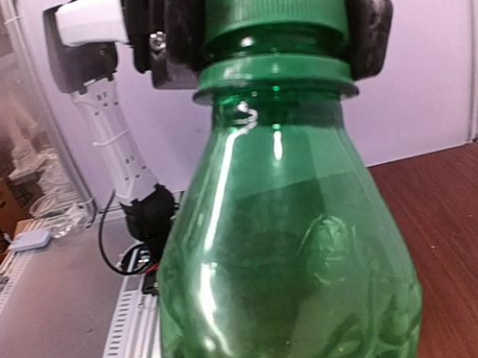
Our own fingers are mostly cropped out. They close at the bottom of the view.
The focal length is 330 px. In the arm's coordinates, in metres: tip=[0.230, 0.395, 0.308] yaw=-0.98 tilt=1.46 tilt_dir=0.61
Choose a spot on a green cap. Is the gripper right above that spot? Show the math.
Green cap: pixel (272, 5)
Where the gripper would land: (281, 354)
Gap right in the picture: about 0.015 m, ignoring height (the point only appears left of the landing spot because of the viewpoint)
Gap up in the picture: about 0.010 m
Picture right, in the arm's axes = (cos(yaw), sin(yaw)) = (cos(-0.98), sin(-0.98)) = (0.557, -0.830)
Picture up, in the arm's axes = (-sin(yaw), cos(yaw)) = (0.830, 0.557)
Move = gap right * picture right + gap up * picture up = 0.015 * (0.557, -0.830) + 0.010 * (0.830, 0.557) = (0.017, -0.007) m
New position = tip + move = (0.230, 0.395) + (0.017, -0.007) = (0.247, 0.388) m
Distance to move = sqrt(0.017^2 + (-0.007)^2) = 0.018 m
Lined up (within 0.02 m)? 0.018 < 0.02, so yes
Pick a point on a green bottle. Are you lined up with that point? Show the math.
Green bottle: pixel (291, 269)
Where the gripper would land: (281, 354)
Gap right in the picture: about 0.011 m
Gap up in the picture: about -0.014 m, ignoring height (the point only appears above the landing spot because of the viewpoint)
Picture right, in the arm's axes = (cos(yaw), sin(yaw)) = (cos(-0.98), sin(-0.98)) = (0.557, -0.830)
Picture up, in the arm's axes = (-sin(yaw), cos(yaw)) = (0.830, 0.557)
Move = gap right * picture right + gap up * picture up = 0.011 * (0.557, -0.830) + (-0.014) * (0.830, 0.557) = (-0.005, -0.017) m
New position = tip + move = (0.230, 0.395) + (-0.005, -0.017) = (0.225, 0.378) m
Distance to move = sqrt((-0.005)^2 + (-0.017)^2) = 0.018 m
Lined up (within 0.02 m)? 0.018 < 0.02, so yes
